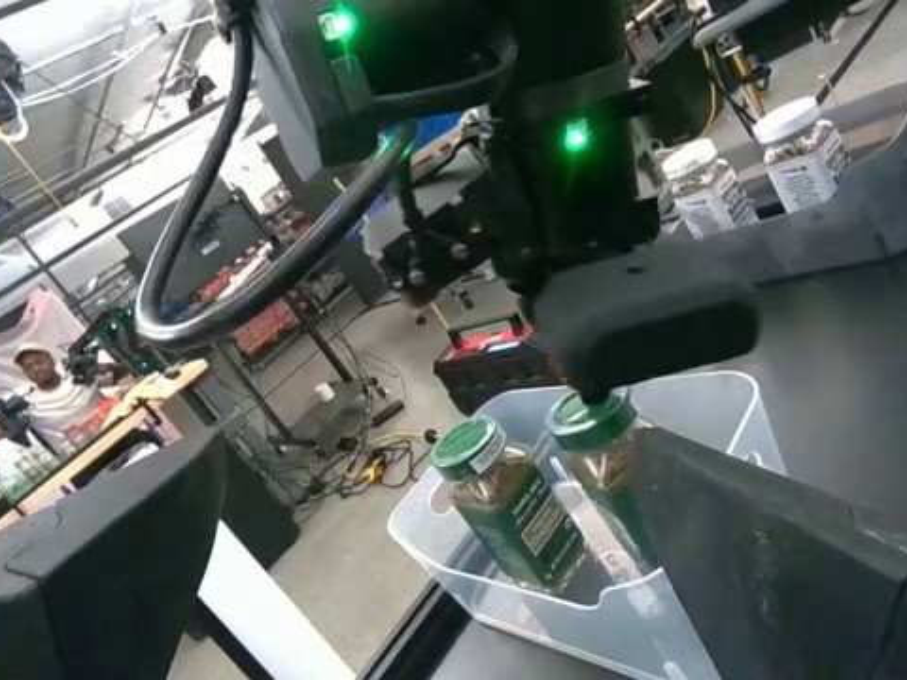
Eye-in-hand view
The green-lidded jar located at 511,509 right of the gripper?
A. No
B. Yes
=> B
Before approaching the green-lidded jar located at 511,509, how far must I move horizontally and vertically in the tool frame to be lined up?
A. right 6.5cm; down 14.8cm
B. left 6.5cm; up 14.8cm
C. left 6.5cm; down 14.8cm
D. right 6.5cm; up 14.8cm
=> A
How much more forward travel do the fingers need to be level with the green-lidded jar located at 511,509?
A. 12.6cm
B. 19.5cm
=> B
